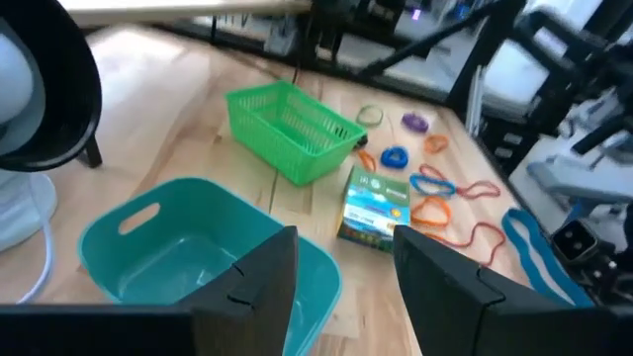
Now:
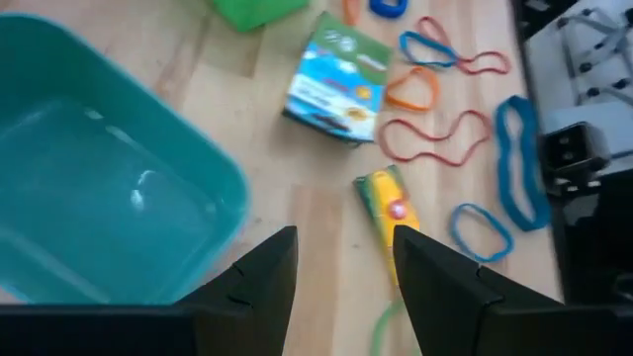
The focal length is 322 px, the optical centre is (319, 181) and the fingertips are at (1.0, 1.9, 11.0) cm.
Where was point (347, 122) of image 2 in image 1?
[390, 232]
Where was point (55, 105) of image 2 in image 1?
[188, 236]
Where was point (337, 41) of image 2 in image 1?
[368, 182]
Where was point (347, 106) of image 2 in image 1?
[387, 222]
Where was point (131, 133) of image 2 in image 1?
[236, 251]
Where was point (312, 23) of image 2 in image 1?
[344, 176]
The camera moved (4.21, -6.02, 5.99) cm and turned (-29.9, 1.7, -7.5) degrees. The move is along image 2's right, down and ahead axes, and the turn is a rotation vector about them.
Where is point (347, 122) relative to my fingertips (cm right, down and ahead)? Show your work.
Match in image 1: (390, 232)
Lens distortion: small
With the camera's turn undone = (390, 232) rotated by (29.9, -1.7, 7.5) degrees = (387, 68)
Parallax in y = 68 - 122 = -54 px
Pixels from centre = 68 - 181 = -113 px
Depth = (focal length * move down - pixels from centre * move ahead) / parallax = (322 * (-6.02) - (-113) * 5.99) / (-54) = (-1938.44 - (-676.87)) / (-54) = -1261.57 / (-54) = 23.4 cm
Right of the camera = (x - centre x) * depth / focal length = (347 - 319) * 23.4 / 322 = 2.0 cm
Down from the camera = (y - centre y) * depth / focal length = (122 - 181) * 23.4 / 322 = -4.3 cm
From the fingertips = (right, down, depth) - fingertips = (2.0, -4.3, 23.4) - (1.0, 1.9, 11.0) = (1.0, -6.2, 12.4) cm
Is that point where the fingertips would close? no
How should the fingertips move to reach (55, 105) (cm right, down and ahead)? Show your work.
Match in image 1: (188, 236)
Lens distortion: small
With the camera's turn undone = (188, 236) rotated by (29.9, -1.7, 7.5) degrees = (173, 42)
Parallax in x = 173 - 55 = 118 px
Pixels from centre = 173 - 319 = -146 px
Depth = (focal length * move right - pixels from centre * move ahead) / parallax = (322 * 4.21 - (-146) * 5.99) / 118 = (1355.62 - (-874.54)) / 118 = 2230.16 / 118 = 18.9 cm
Right of the camera ~ -15.7 cm
Down from the camera ~ -4.6 cm
From the fingertips = (right, down, depth) - fingertips = (-15.7, -4.6, 18.9) - (1.0, 1.9, 11.0) = (-16.7, -6.5, 7.9) cm
Is that point where the fingertips would close? no
